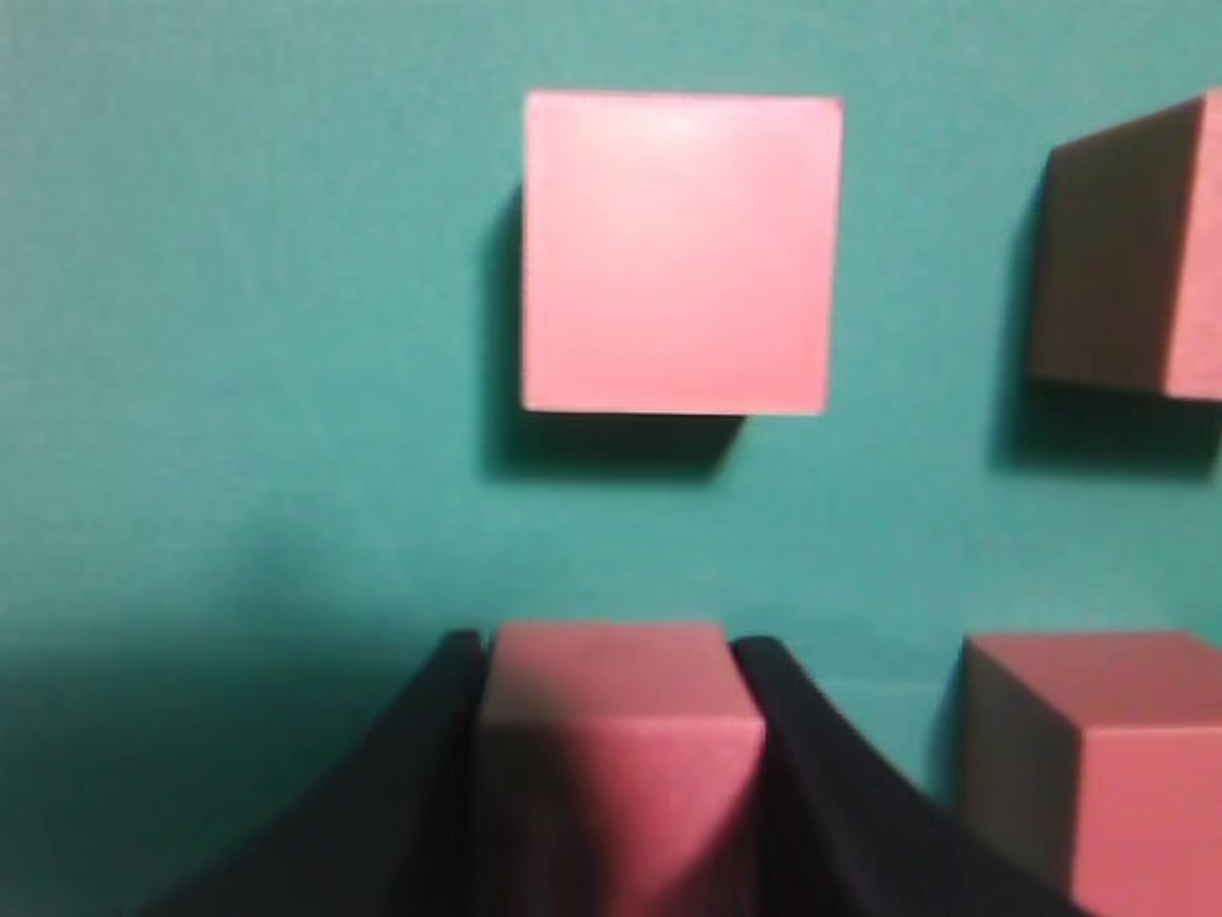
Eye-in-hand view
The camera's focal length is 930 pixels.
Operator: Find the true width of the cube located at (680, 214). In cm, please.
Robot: 3.0 centimeters.
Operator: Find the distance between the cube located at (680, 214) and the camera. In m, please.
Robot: 0.091 meters.
